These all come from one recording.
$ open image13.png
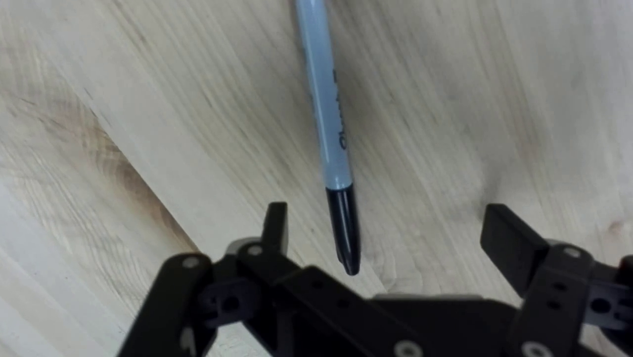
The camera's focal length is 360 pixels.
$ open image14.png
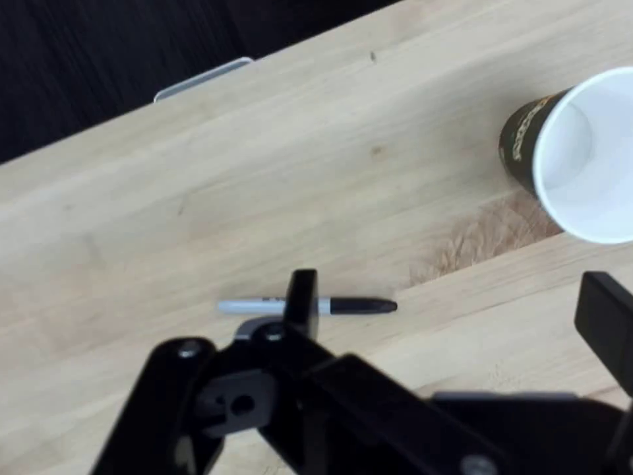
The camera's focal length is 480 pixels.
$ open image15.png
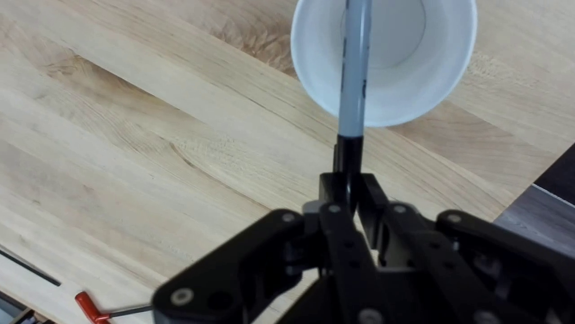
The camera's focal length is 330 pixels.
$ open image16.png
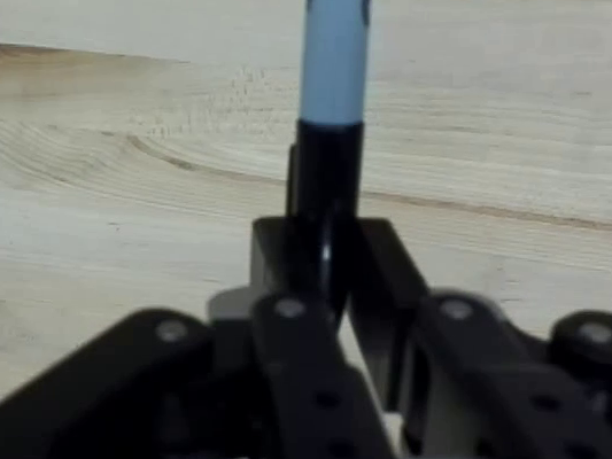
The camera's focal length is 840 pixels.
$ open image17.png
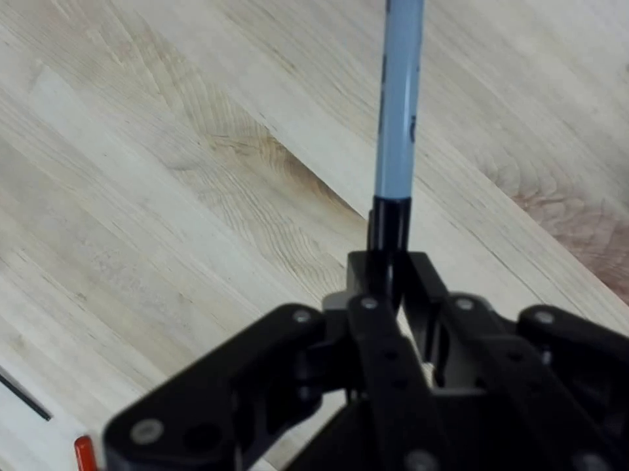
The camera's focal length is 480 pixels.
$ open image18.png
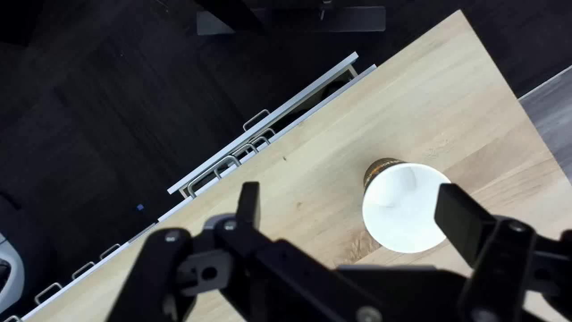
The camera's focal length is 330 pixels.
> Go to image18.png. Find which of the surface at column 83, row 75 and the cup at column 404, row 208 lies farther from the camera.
I think the surface at column 83, row 75.
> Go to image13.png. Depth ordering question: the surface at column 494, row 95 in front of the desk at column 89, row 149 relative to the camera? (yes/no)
yes
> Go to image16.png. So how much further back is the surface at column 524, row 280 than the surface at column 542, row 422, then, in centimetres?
The gap is 32.3 centimeters.
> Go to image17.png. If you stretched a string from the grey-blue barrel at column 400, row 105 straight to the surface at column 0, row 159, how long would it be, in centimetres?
About 43.3 centimeters.
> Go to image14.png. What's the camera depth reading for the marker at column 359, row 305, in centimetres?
I'd estimate 36.8 centimeters.
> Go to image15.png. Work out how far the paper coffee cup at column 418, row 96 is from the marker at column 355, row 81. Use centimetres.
About 5.2 centimeters.
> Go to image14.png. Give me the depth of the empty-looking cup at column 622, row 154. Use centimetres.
I'd say 29.0 centimeters.
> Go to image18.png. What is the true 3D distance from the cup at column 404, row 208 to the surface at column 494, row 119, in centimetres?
Straight line: 14.9 centimeters.
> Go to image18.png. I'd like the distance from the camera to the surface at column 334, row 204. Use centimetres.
That's 43.1 centimeters.
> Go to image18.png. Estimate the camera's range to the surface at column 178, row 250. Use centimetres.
10.0 centimeters.
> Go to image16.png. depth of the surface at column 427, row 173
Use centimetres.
Somewhere near 39.6 centimeters.
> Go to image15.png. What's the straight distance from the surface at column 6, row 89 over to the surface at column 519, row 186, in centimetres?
roughly 56.1 centimeters
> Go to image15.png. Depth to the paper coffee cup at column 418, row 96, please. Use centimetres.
I'd say 18.2 centimeters.
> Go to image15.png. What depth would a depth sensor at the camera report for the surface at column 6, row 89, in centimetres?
Roughly 39.6 centimeters from the viewpoint.
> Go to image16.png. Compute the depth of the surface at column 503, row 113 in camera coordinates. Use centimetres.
About 37.3 centimeters.
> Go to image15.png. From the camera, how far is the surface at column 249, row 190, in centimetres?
About 36.4 centimeters from the camera.
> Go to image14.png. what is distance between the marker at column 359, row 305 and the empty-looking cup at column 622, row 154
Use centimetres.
I get 20.6 centimeters.
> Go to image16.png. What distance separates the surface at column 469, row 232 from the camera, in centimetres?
Looks like 41.2 centimeters.
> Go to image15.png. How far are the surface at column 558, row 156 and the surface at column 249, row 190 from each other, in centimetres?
approx 28.1 centimeters
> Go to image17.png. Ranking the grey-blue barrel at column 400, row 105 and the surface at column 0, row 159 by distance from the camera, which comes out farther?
That would be the surface at column 0, row 159.
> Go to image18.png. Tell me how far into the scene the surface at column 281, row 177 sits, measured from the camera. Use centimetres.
I'd estimate 43.3 centimeters.
